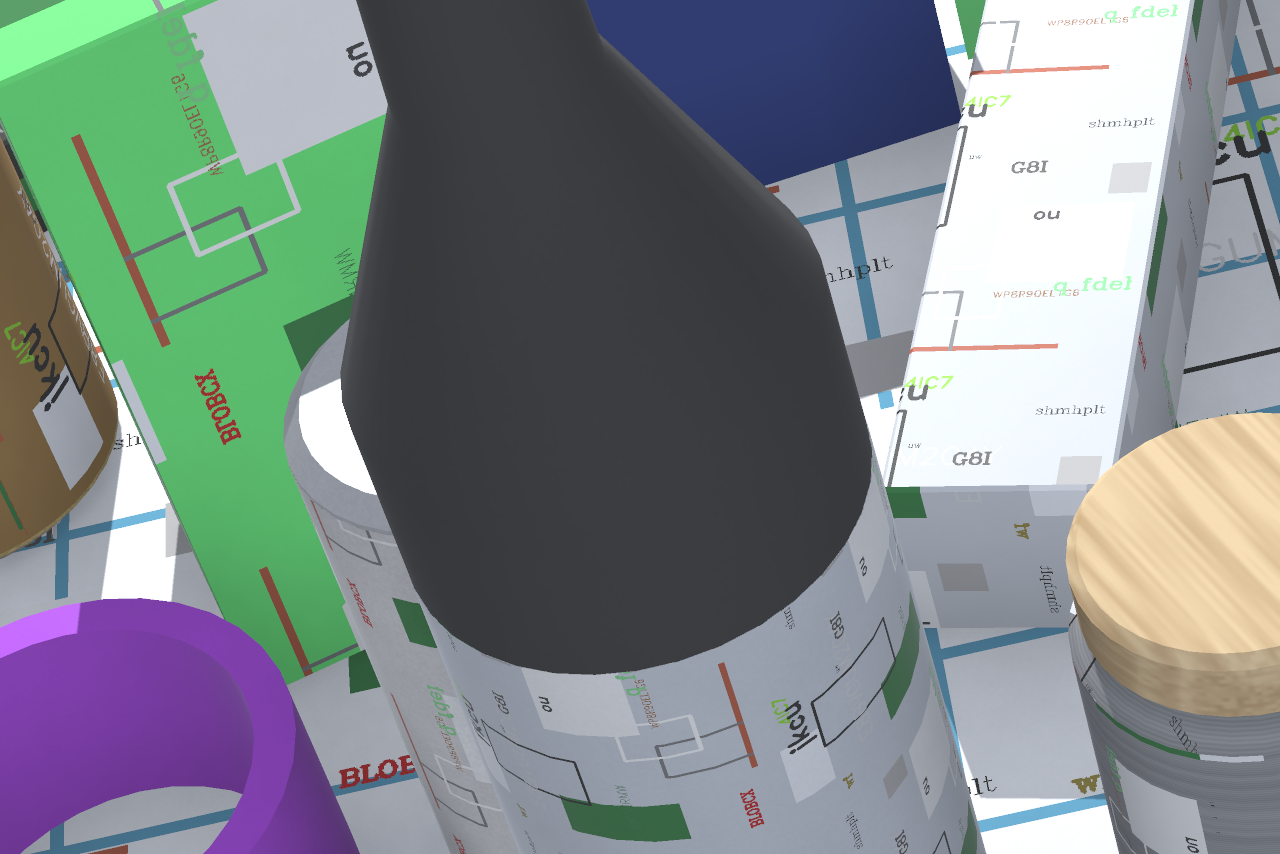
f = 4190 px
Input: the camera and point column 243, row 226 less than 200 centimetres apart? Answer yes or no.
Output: yes
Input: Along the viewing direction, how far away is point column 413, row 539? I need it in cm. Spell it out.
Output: sixty-three centimetres
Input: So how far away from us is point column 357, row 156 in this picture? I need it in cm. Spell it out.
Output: seventy-eight centimetres
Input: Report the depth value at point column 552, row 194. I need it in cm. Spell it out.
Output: fifty-nine centimetres
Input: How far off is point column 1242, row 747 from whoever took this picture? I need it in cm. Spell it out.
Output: sixty-seven centimetres
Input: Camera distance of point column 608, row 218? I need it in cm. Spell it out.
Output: sixty centimetres
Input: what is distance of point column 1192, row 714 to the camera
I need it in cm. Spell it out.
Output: sixty-seven centimetres
